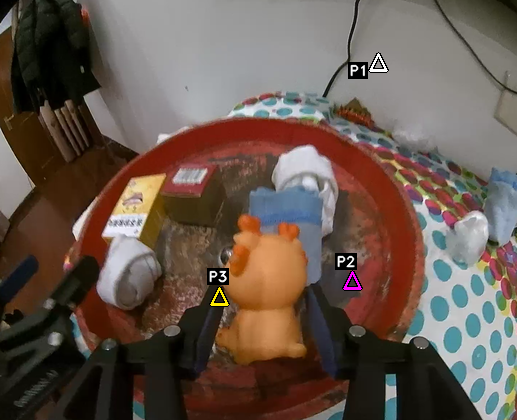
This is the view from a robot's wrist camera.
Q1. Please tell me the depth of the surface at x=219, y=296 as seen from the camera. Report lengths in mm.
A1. Looks like 101 mm.

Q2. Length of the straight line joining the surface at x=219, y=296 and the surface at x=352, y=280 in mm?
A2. Approximately 115 mm.

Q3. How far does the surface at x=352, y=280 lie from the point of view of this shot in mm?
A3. Estimated at 163 mm.

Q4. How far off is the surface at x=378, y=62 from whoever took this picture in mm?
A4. Depth: 256 mm.

